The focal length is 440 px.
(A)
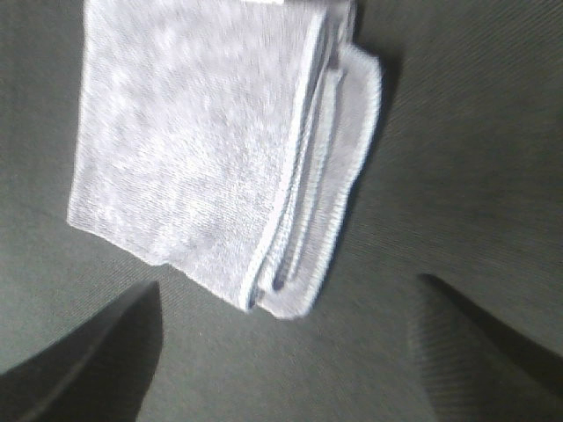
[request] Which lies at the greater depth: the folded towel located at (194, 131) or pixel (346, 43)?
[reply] folded towel located at (194, 131)
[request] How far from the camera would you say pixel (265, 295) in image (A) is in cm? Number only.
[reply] 23.1
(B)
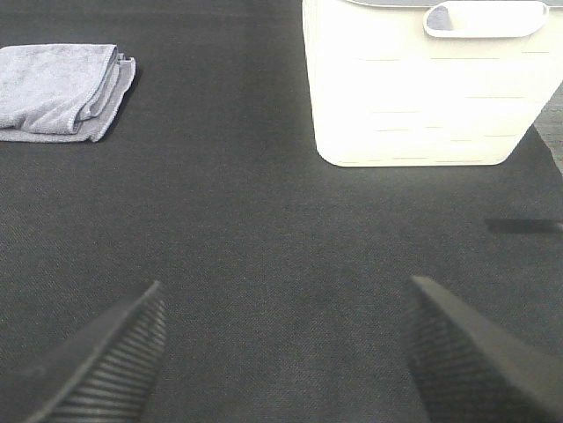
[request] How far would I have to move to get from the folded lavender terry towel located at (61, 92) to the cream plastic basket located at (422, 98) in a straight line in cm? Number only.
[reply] 41.3
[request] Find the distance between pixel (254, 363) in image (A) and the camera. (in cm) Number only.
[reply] 25.5
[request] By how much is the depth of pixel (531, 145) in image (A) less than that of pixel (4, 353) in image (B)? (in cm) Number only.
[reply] 17.5
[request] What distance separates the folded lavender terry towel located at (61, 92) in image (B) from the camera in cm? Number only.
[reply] 53.0
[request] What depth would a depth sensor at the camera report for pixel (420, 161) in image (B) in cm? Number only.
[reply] 47.6
